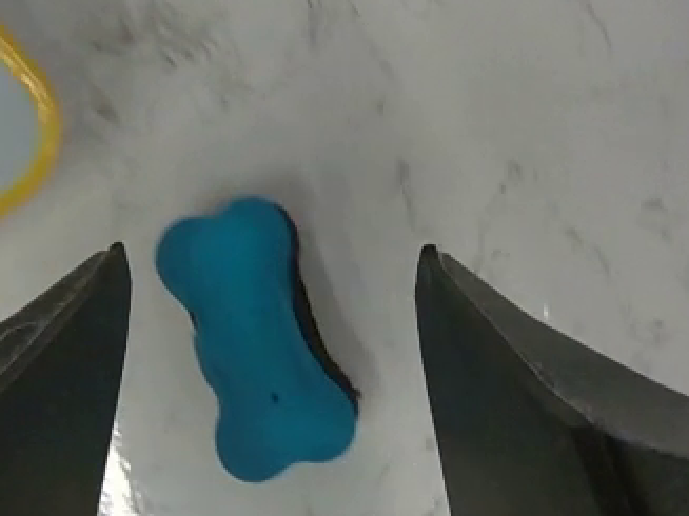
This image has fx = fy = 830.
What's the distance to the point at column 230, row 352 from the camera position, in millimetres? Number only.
221
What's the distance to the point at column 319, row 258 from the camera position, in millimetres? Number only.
242
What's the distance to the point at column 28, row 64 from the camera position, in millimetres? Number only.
200
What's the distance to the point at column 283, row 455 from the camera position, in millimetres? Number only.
224
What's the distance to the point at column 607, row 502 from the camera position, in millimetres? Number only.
68
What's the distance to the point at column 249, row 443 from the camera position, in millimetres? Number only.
223
